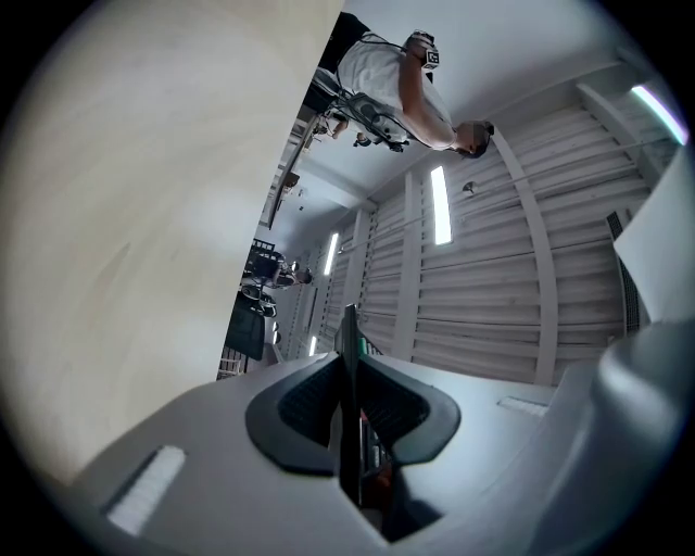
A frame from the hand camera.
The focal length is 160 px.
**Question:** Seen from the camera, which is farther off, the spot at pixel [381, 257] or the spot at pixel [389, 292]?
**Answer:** the spot at pixel [381, 257]

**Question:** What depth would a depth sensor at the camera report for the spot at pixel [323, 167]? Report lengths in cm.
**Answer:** 335 cm

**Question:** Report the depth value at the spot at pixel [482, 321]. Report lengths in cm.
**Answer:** 157 cm

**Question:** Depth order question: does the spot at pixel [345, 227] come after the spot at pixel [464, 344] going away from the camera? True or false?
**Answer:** true

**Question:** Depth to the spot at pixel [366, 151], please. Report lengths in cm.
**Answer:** 277 cm

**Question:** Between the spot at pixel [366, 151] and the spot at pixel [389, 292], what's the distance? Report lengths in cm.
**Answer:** 284 cm

